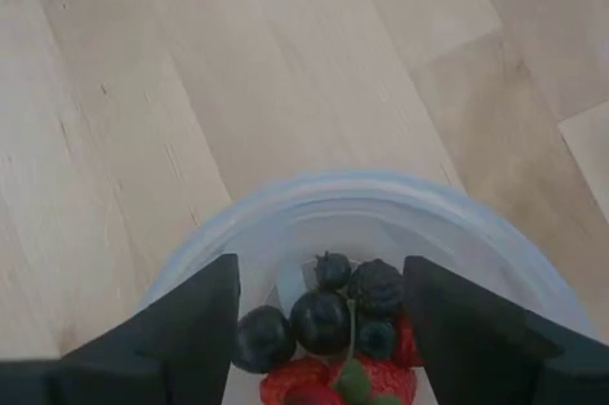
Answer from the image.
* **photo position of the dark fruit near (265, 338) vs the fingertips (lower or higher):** Lower.
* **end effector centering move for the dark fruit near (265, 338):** Left 0.019 m and down 0.035 m.
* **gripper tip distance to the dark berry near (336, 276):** 0.042 m.
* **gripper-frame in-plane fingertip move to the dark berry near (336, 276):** Right 0.006 m and down 0.020 m.
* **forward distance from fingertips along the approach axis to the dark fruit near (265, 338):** 0.021 m.
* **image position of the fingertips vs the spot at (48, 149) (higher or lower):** Lower.
